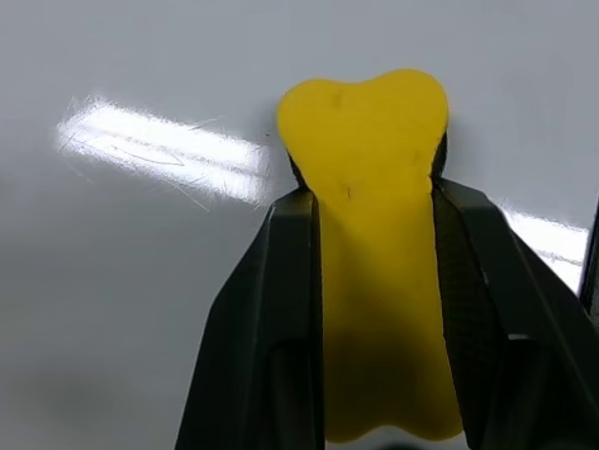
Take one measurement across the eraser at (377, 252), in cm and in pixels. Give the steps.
True span ≈ 6.8 cm
Edge pixels: (359, 83), (396, 426)
Span in the image = √((396 - 359)² + (426 - 83)²) = 345 px
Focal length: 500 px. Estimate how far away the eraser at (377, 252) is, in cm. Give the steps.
Distance = focal length × true span / span in the image = 500 × 6.8 / 345 = 9.9 cm
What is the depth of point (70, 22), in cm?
13.0
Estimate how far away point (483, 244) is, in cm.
7.3
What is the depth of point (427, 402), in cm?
9.1
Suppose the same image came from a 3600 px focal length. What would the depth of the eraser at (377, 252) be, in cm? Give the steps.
Distance = focal length × true span / span in the image = 3600 × 6.8 / 345 = 71.0 cm
